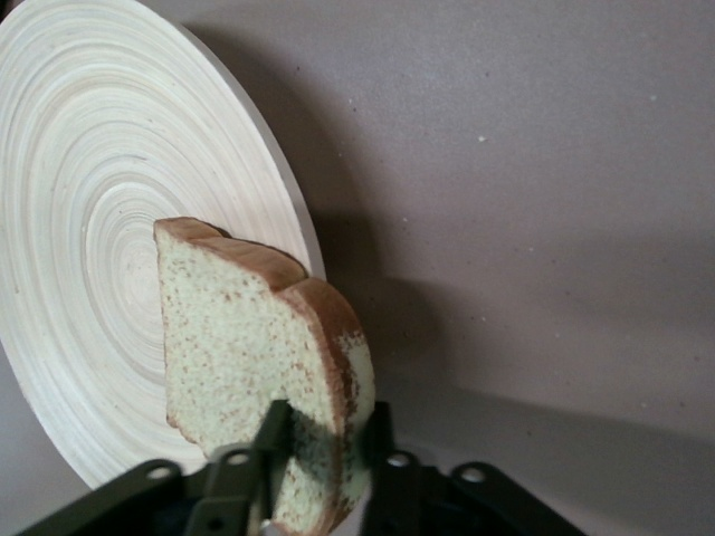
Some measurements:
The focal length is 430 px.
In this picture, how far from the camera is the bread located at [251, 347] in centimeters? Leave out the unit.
16.3
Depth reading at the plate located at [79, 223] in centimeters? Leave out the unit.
28.0
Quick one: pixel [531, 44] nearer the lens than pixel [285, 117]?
yep
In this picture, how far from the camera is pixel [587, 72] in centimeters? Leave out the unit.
13.8
